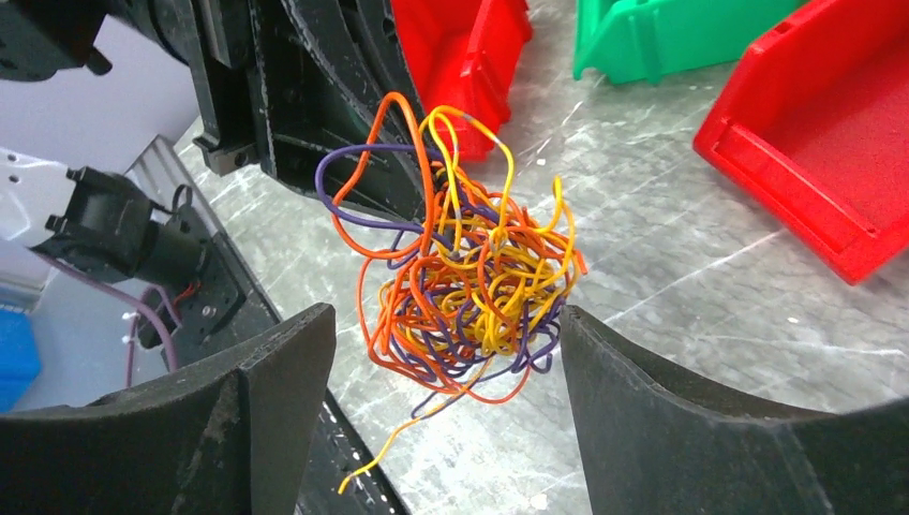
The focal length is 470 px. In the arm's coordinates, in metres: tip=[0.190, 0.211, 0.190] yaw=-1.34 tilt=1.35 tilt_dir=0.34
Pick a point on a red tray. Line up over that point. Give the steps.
Red tray: at (803, 134)
Going straight down, the gripper lands at: (472, 330)
Gap right in the picture ≈ 0.161 m
Gap up in the picture ≈ 0.148 m
Picture right, in the arm's axes = (cos(yaw), sin(yaw)) = (cos(-1.34), sin(-1.34)) = (0.229, -0.973)
Picture up, in the arm's axes = (-sin(yaw), cos(yaw)) = (0.973, 0.229)
Move = gap right * picture right + gap up * picture up = 0.161 * (0.229, -0.973) + 0.148 * (0.973, 0.229) = (0.181, -0.123) m
New position = tip + move = (0.190, 0.211) + (0.181, -0.123) = (0.371, 0.088) m
Distance to move = sqrt(0.181^2 + (-0.123)^2) = 0.219 m
Lined up before the move (within 0.02 m)? 0.219 >= 0.02, so no
